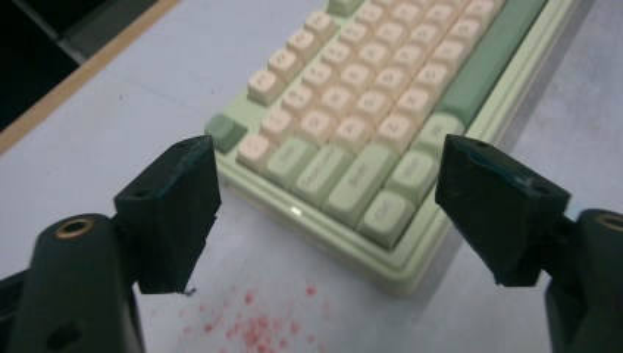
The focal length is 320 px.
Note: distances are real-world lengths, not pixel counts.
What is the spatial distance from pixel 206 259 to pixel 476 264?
13.8 centimetres

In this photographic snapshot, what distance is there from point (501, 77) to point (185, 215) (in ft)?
0.528

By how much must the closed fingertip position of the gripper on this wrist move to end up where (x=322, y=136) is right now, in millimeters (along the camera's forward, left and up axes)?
(56, -1, 16)

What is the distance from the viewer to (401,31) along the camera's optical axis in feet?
0.610

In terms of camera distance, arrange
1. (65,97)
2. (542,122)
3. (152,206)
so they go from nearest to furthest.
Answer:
1. (152,206)
2. (542,122)
3. (65,97)

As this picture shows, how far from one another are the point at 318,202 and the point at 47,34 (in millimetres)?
1627

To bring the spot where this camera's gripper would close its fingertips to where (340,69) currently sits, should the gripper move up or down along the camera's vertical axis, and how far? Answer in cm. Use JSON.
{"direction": "up", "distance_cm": 5.7}

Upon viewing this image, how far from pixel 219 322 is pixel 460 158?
134mm

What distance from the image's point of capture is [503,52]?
159mm

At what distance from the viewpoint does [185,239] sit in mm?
83

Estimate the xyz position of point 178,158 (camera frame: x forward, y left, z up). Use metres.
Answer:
(0.090, 0.038, 0.005)

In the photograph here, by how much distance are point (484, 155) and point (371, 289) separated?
3.30 inches

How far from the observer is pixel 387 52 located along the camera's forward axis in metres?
0.182

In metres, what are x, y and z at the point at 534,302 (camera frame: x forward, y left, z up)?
(0.125, -0.088, -0.050)

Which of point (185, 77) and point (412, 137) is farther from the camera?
point (185, 77)

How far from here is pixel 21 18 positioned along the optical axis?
1.187 m

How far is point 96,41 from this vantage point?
1.381 m

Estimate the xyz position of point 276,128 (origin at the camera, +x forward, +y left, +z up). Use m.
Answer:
(0.169, 0.018, 0.025)

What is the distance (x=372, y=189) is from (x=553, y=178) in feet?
0.282

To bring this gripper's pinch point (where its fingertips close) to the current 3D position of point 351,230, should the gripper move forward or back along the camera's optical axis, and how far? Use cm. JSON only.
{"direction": "forward", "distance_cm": 3.2}

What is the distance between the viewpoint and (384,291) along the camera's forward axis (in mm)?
143

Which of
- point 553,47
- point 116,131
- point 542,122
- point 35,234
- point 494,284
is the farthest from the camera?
point 116,131

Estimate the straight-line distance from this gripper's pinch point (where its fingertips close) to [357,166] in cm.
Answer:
4.2

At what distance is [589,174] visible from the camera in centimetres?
14.4

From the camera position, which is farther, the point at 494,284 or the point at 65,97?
the point at 65,97

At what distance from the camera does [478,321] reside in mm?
127
